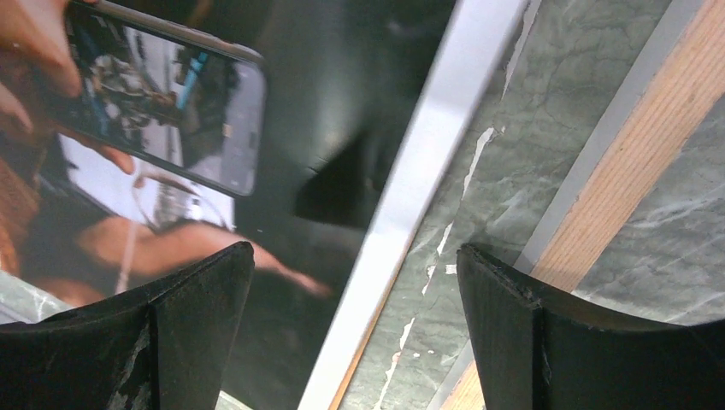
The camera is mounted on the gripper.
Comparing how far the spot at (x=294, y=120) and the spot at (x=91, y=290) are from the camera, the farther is the spot at (x=91, y=290).
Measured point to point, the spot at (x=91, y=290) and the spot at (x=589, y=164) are 329 mm apart.
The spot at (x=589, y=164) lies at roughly 119 mm from the camera.
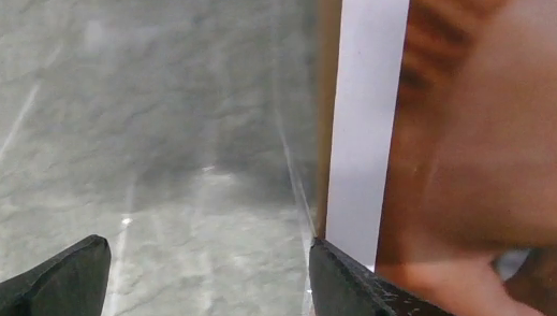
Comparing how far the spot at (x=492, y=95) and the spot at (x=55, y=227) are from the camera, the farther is the spot at (x=55, y=227).
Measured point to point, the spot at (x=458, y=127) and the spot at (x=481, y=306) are 63 mm apart.
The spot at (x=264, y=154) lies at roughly 143 mm from the camera.
